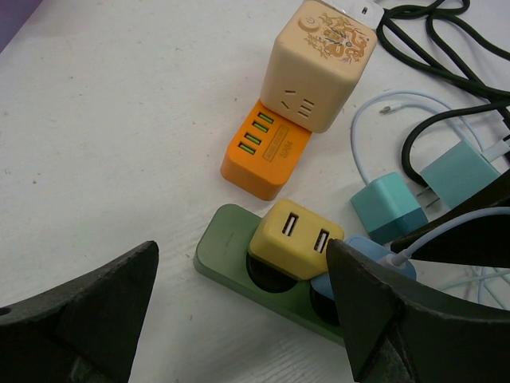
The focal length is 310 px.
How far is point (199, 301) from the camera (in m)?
0.204
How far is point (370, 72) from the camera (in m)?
0.320
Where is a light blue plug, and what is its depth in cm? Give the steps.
Position in the image: (390, 213)
Opposite edges: (361, 222), (413, 195)
Apparent span = sqrt((413 - 361)^2 + (222 - 195)^2) = 59 px
True span: about 4.3 cm
Distance = focal length * true span / apparent span = 310 * 4.3 / 59 = 22.6 cm
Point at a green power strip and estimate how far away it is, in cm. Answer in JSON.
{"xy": [220, 254], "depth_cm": 19.0}
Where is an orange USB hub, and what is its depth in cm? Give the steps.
Position in the image: (264, 151)
Opposite edges: (243, 187), (284, 118)
Apparent span = sqrt((284 - 243)^2 + (187 - 118)^2) = 80 px
True span: about 6.0 cm
Distance = focal length * true span / apparent span = 310 * 6.0 / 80 = 23.2 cm
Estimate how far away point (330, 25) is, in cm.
19.6
